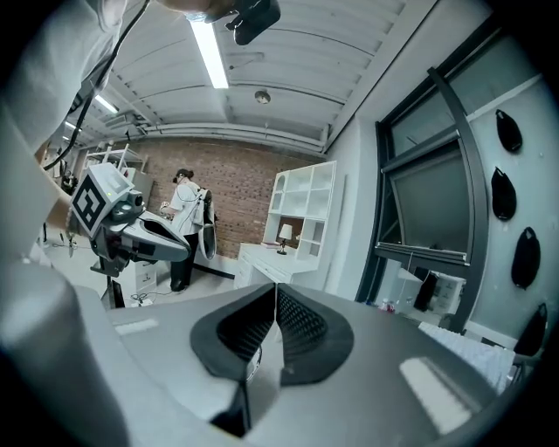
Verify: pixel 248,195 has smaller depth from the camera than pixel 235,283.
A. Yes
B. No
B

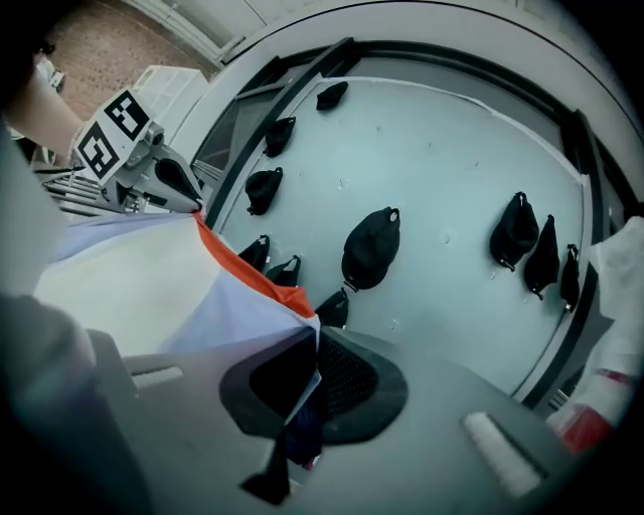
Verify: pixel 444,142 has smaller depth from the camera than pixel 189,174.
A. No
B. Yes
A

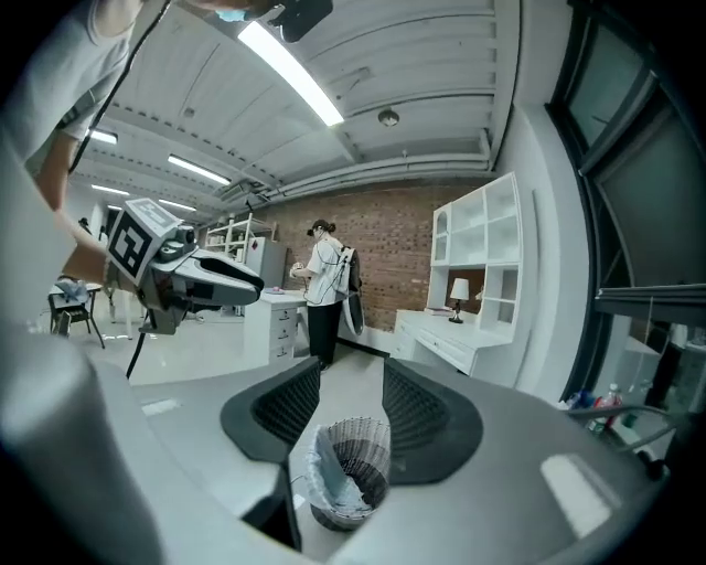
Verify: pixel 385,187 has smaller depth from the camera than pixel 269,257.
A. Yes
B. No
A

